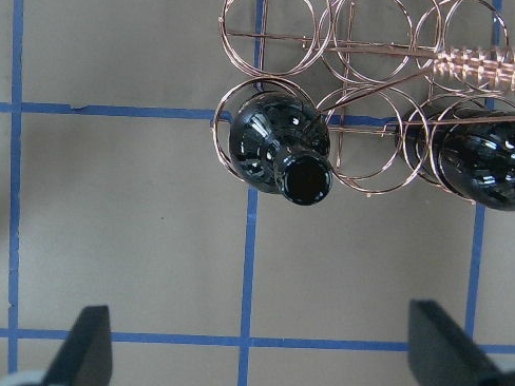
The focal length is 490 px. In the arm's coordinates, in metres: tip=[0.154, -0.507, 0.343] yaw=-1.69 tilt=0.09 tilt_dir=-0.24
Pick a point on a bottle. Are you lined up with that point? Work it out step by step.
Bottle: pixel (279, 138)
Where the gripper would land: (229, 183)
Gap right in the picture ≈ 0.029 m
Gap up in the picture ≈ 0.050 m
Picture right, in the arm's axes = (cos(yaw), sin(yaw)) = (cos(-1.69), sin(-1.69)) = (-0.119, -0.993)
Picture up, in the arm's axes = (-sin(yaw), cos(yaw)) = (0.993, -0.119)
Move = gap right * picture right + gap up * picture up = 0.029 * (-0.119, -0.993) + 0.050 * (0.993, -0.119) = (0.046, -0.035) m
Target = tip + move = (0.154, -0.507) + (0.046, -0.035) = (0.200, -0.542) m
Distance to move = sqrt(0.046^2 + (-0.035)^2) = 0.058 m
Lined up (within 0.02 m)? 0.058 >= 0.02, so no
